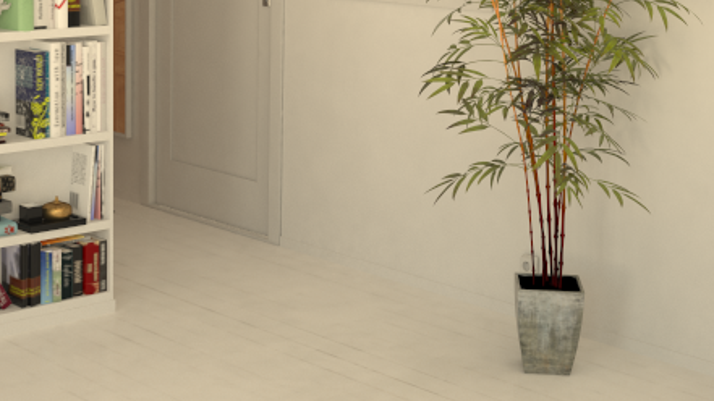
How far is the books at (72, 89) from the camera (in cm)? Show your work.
Opposite edges: (72, 44), (71, 134)
True size ≈ 30.1 cm
Size in pixels = √((72 - 71)² + (134 - 44)²) = 90 px
Focal length ≈ 1440 px
Depth = focal length × true size / size in pixels = 1440 × 30.1 / 90 = 481.6 cm
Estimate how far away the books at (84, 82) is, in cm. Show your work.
Opposite edges: (84, 41), (84, 133)
True size ≈ 30.7 cm
Size in pixels = 133 - 41 = 92 px
Depth = focal length × true size / size in pixels = 1440 × 30.7 / 92 = 480.5 cm
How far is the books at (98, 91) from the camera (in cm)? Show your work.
Opposite edges: (96, 41), (102, 131)
True size ≈ 30.6 cm
Size in pixels = √((102 - 96)² + (131 - 41)²) = 90 px
Depth = focal length × true size / size in pixels = 1440 × 30.6 / 90 = 489.6 cm
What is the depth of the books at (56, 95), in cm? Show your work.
Opposite edges: (56, 42), (56, 137)
True size ≈ 31.7 cm
Size in pixels = 137 - 42 = 95 px
Depth = focal length × true size / size in pixels = 1440 × 31.7 / 95 = 480.5 cm
